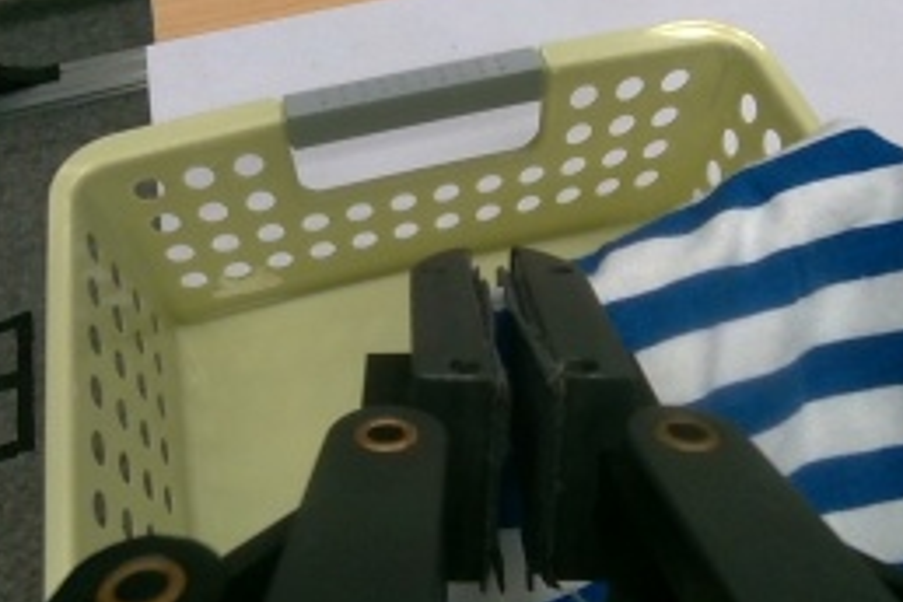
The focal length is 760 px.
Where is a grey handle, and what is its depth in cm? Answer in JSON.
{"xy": [334, 113], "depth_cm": 22.1}
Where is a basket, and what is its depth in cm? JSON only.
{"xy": [225, 267], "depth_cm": 26.0}
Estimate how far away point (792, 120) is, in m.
0.214
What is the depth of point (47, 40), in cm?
125.4
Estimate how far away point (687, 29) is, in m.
0.231
